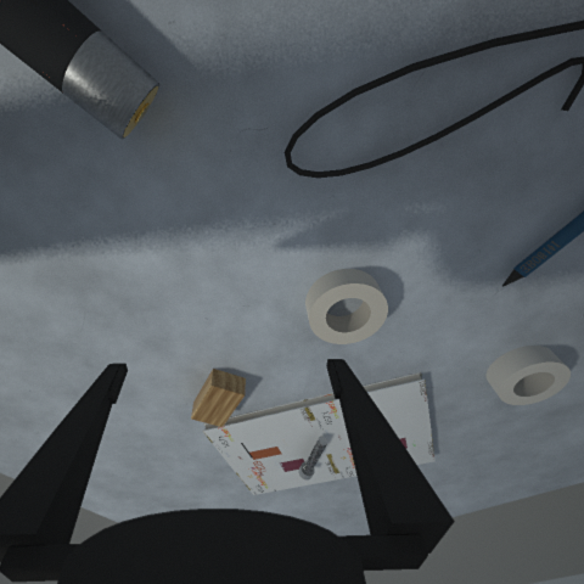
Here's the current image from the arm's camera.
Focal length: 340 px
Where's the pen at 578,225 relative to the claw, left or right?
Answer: Right, I think.
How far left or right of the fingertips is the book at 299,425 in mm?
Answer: Estimate: 60 millimetres right.
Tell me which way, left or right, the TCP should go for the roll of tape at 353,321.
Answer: The answer is right.
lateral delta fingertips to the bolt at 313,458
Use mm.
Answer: Probably 75 millimetres right.
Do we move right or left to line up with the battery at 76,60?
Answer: Confirmed: left.
